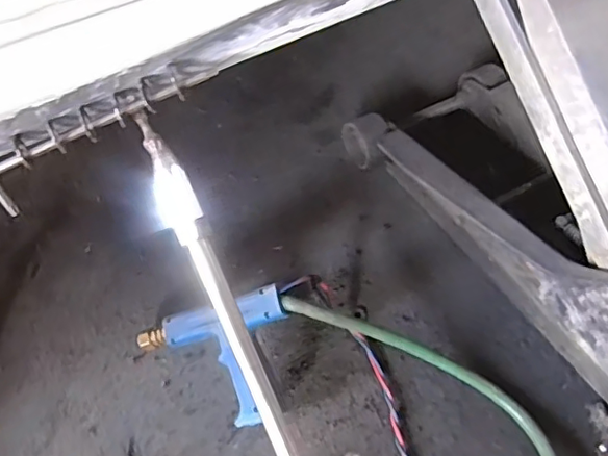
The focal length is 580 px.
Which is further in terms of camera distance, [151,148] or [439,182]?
[439,182]

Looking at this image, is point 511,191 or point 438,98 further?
point 438,98

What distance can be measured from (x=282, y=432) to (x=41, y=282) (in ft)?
1.91

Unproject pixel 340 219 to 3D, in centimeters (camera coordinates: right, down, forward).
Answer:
(5.5, -1.3, 88.8)

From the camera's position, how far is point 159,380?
735 mm

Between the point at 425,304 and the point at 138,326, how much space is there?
1.279ft

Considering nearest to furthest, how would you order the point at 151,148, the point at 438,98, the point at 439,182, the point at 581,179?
the point at 151,148, the point at 581,179, the point at 439,182, the point at 438,98

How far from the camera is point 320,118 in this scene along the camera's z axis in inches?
41.84

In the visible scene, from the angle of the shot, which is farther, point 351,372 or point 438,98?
point 438,98

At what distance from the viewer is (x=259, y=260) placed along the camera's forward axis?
2.850ft

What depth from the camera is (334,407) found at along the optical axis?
2.334 ft

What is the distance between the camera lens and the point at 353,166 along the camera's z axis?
37.88 inches

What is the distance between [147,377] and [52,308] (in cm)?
18.5

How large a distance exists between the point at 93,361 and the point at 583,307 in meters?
0.61

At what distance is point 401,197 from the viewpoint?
0.91 meters

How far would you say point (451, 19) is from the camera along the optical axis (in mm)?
1136

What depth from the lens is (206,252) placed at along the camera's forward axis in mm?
397

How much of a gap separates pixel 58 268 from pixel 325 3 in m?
0.60

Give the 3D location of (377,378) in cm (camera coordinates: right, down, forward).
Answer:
(9.1, 18.8, 73.0)

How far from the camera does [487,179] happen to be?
0.96 meters

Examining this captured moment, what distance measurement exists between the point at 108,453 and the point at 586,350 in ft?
1.93

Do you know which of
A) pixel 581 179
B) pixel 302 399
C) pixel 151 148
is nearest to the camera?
pixel 151 148

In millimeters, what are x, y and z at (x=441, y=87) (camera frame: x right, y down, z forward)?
(241, -245, 1037)
